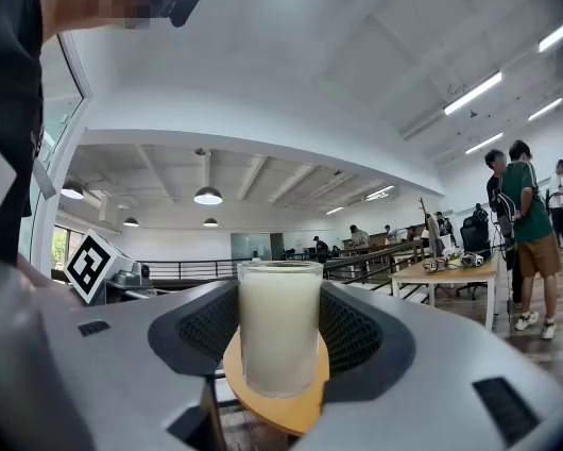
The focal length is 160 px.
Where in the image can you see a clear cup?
[280,323]

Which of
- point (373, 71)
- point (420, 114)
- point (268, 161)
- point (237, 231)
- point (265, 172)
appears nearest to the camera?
point (373, 71)

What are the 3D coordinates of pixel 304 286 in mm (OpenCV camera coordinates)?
(13, 35, 90)

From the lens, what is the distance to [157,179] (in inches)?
153.77

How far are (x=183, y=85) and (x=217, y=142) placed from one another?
0.783 m

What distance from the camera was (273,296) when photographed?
88 millimetres

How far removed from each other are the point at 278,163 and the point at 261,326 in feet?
15.684

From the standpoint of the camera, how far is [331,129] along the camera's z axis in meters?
1.848

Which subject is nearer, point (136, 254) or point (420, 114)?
point (420, 114)

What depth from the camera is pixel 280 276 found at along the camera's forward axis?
3.45 inches

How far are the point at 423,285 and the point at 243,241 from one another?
6.049 metres

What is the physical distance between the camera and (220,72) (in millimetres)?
1306

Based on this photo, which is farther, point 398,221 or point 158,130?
point 398,221

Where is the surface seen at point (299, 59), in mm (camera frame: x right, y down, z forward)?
(256, -2384, 1592)

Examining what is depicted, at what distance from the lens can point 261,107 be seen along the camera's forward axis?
56.85 inches

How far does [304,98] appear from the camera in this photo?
1771 millimetres

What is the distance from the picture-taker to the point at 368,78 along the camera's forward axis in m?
1.845

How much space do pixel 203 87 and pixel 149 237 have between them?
21.123 ft
